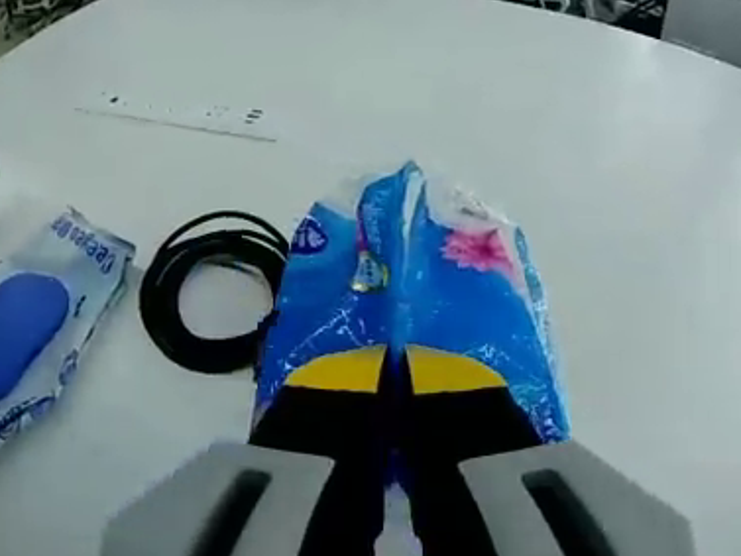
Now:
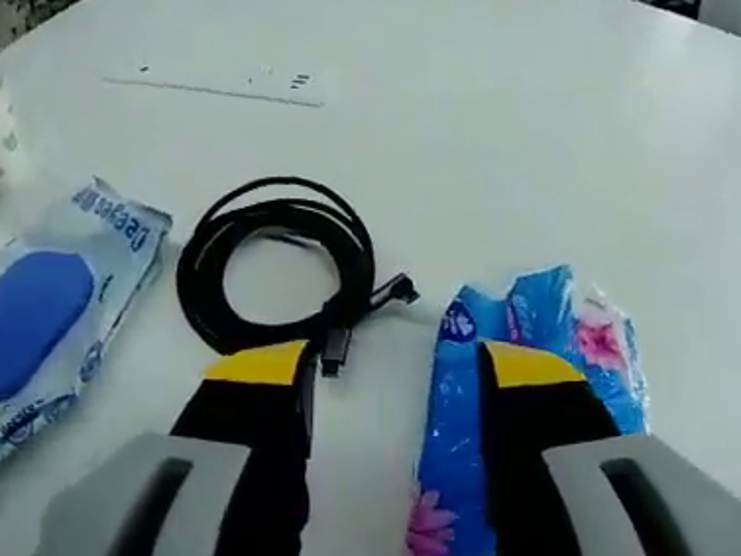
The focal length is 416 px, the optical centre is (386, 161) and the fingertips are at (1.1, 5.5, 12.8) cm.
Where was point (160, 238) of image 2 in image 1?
[125, 263]
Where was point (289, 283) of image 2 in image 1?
[233, 303]
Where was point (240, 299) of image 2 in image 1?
[191, 317]
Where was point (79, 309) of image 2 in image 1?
[58, 323]
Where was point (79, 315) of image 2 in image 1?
[58, 328]
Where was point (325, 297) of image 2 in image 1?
[260, 316]
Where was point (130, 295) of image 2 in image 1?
[100, 312]
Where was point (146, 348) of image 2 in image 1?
[114, 356]
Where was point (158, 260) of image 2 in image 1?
[123, 282]
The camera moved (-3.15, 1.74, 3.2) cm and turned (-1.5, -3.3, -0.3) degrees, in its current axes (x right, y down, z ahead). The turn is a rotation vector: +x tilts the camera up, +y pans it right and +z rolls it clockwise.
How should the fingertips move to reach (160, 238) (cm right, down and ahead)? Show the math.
Match in image 1: (125, 263)
Lens distortion: too large to triangulate
Depth ≈ 21.6 cm
Right of the camera ≈ -13.4 cm
Down from the camera ≈ 4.6 cm
Offset = (right, down, depth) - fingertips = (-13.4, 4.6, 21.6) - (1.1, 5.5, 12.8) = (-14.5, -0.9, 8.8) cm
Would closing now pinch that exact spot? no
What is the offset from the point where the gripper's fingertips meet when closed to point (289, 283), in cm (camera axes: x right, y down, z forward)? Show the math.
Match in image 1: (233, 303)
Lens distortion: too large to triangulate
Depth ≈ 22.1 cm
Right of the camera ≈ -5.4 cm
Down from the camera ≈ 6.9 cm
Offset = (right, down, depth) - fingertips = (-5.4, 6.9, 22.1) - (1.1, 5.5, 12.8) = (-6.5, 1.4, 9.3) cm
Would closing now pinch that exact spot? no
